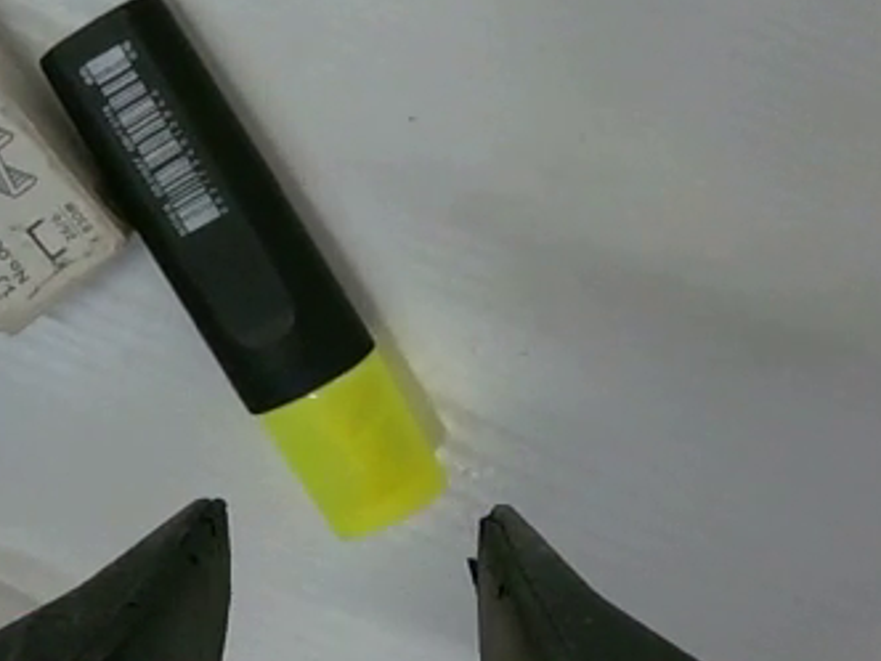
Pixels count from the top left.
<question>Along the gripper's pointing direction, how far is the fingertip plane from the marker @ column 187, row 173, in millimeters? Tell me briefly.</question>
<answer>About 61 mm.</answer>
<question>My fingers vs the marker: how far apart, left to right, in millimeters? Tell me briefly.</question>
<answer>It's 29 mm left.</answer>
